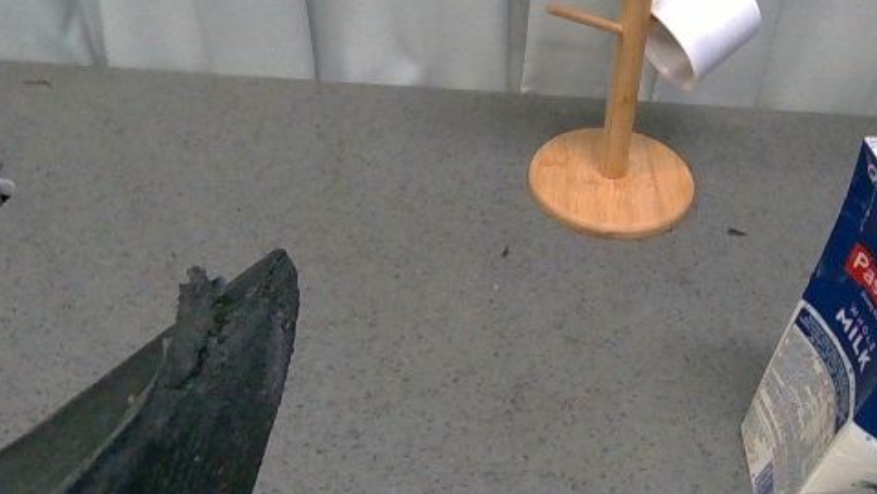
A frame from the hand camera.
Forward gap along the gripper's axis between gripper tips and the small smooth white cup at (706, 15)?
about 15.5 inches
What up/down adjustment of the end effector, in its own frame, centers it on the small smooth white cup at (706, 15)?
down 4.1 inches
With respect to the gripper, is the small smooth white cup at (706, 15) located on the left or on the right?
right
